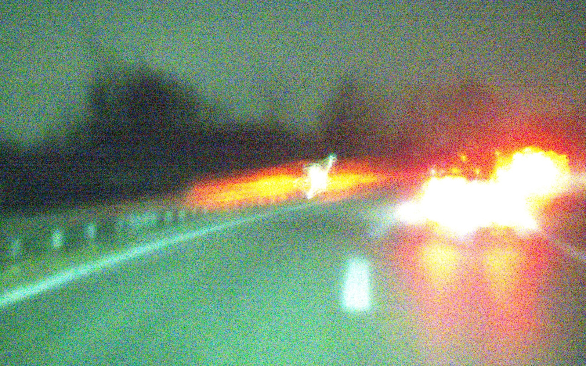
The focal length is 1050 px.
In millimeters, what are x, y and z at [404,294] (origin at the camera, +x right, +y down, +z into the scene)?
(1428, 1440, 13107)

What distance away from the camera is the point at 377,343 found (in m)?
9.60

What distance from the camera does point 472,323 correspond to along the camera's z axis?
35.5ft

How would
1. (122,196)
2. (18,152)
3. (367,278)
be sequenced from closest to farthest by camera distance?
(367,278), (122,196), (18,152)

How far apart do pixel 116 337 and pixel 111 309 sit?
1833 mm

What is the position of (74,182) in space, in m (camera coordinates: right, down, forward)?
(-8.06, 0.10, 38.97)

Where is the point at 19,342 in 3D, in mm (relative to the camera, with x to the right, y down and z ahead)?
(-2341, 1400, 8999)

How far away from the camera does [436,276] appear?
49.6 feet

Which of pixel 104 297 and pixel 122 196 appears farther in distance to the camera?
pixel 122 196

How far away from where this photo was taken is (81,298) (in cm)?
1195

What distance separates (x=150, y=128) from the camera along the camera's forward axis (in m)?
37.7

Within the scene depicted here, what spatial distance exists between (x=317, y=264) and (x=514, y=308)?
567cm

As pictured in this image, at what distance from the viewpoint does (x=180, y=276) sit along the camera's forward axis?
1475 cm

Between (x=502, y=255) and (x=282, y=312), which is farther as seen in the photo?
(x=502, y=255)

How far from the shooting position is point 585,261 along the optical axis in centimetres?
1929

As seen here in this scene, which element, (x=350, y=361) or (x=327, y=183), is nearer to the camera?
(x=350, y=361)

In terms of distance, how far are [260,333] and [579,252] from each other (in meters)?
12.8

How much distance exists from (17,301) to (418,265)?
730 cm

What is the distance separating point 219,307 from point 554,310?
12.7ft

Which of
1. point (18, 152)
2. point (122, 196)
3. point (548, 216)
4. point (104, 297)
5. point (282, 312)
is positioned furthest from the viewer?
point (18, 152)

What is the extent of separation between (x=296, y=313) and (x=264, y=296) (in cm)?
160

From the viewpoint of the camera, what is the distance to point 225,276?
1491 cm

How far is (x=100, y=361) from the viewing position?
27.2 ft
